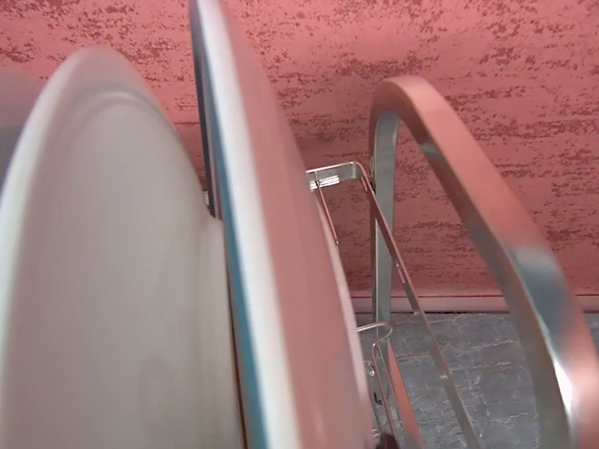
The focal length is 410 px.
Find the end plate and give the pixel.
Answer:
[282,283]

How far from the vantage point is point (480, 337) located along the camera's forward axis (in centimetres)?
50.6

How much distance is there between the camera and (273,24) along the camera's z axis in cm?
31.5

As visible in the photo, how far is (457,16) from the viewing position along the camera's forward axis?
294 mm

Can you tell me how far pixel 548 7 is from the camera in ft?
0.92

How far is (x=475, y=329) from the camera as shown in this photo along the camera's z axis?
51.1cm

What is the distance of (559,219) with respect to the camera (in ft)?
1.43

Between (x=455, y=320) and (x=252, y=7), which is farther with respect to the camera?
(x=455, y=320)

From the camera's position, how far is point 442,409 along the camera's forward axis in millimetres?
458

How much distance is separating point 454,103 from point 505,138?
0.213 ft

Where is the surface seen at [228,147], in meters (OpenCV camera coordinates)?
(-0.011, -0.012, 0.070)

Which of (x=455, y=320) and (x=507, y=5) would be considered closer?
(x=507, y=5)

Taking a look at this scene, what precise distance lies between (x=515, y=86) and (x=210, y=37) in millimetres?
324

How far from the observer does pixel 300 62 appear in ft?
1.10

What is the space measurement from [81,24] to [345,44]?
198mm

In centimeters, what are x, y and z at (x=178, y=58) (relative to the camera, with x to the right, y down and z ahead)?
(-9.3, -12.3, 34.5)

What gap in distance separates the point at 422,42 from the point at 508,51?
68 mm
